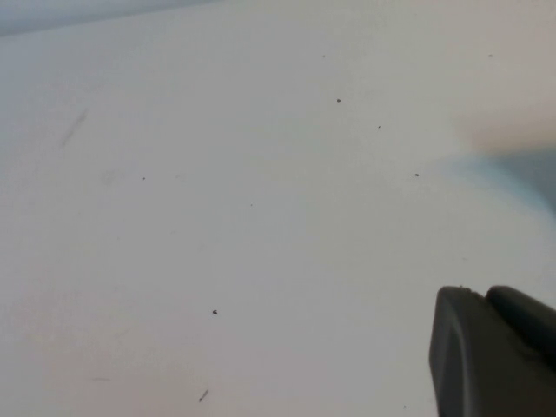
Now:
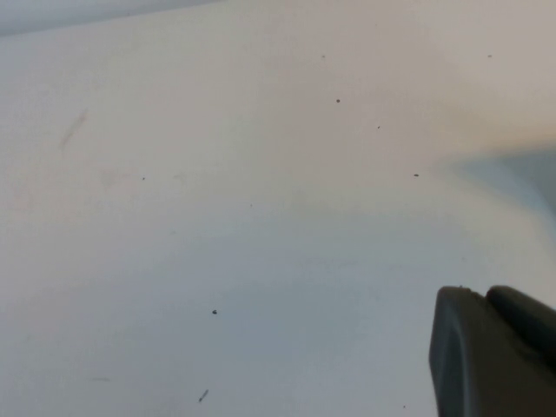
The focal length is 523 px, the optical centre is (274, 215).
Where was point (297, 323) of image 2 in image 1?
[298, 323]
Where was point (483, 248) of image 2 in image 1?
[484, 248]
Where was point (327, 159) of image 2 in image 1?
[327, 159]
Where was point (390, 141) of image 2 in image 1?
[391, 141]
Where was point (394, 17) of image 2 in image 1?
[395, 18]
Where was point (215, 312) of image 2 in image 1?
[215, 312]
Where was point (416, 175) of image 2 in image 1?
[416, 175]
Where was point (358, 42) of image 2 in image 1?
[358, 42]
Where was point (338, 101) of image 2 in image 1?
[338, 100]
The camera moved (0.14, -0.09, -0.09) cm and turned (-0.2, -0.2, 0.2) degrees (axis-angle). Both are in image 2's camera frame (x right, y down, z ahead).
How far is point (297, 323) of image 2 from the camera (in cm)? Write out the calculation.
Same point in image 1: (298, 323)
Lens distortion: small
With the camera's turn undone = (298, 323) rotated by (0.2, 0.2, -0.2) degrees = (300, 321)
Shift in x = 300 - 297 = 3 px, too small to triangulate
Estimated depth ≈ 25.3 cm
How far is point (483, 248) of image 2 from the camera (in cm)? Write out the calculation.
Same point in image 1: (484, 248)
Lens distortion: small
With the camera's turn undone = (484, 248) rotated by (0.2, 0.2, -0.2) degrees = (486, 245)
Shift in x = 486 - 483 = 3 px, too small to triangulate
Estimated depth ≈ 26.2 cm
